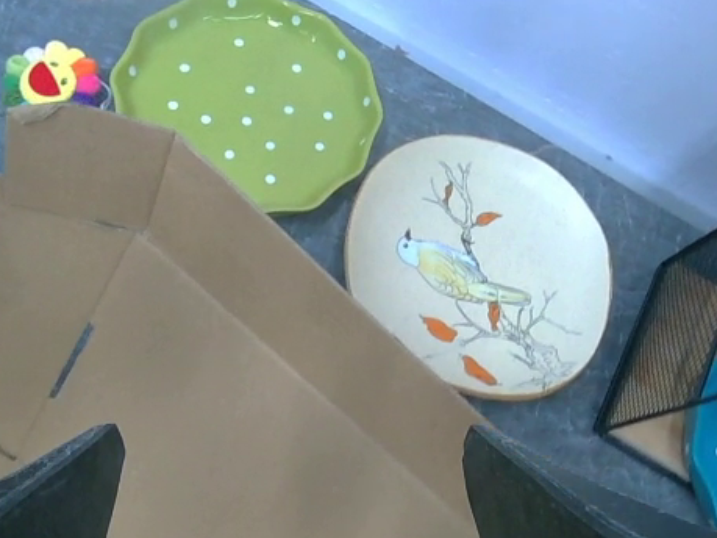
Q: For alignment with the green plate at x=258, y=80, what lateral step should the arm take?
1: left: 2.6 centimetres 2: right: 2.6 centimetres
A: 1
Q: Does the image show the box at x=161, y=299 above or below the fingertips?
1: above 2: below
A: 1
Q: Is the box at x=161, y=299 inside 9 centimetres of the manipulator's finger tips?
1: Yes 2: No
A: 2
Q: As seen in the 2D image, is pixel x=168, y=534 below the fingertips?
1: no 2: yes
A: 2
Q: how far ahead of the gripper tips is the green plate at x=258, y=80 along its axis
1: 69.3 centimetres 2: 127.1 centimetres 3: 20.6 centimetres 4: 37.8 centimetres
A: 4
